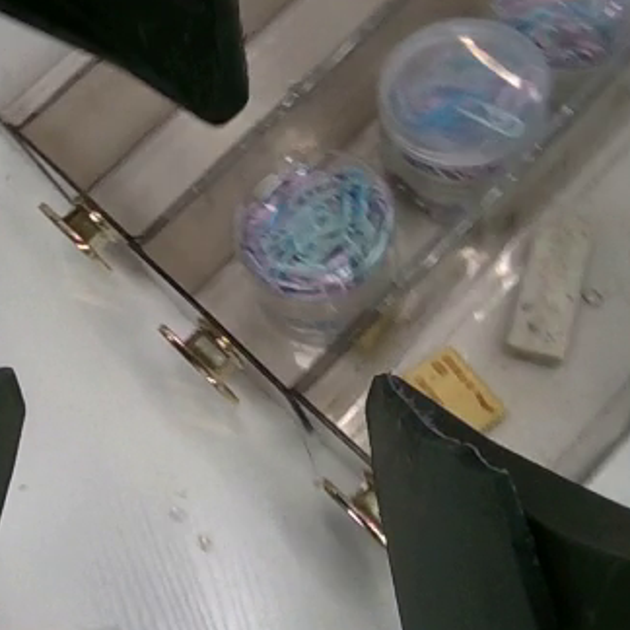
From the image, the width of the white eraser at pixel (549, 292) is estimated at 0.021m.
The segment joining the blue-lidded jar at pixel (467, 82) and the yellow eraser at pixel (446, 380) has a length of 0.108m.
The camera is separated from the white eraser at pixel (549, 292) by 0.280m.
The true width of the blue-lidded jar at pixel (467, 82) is 0.066m.
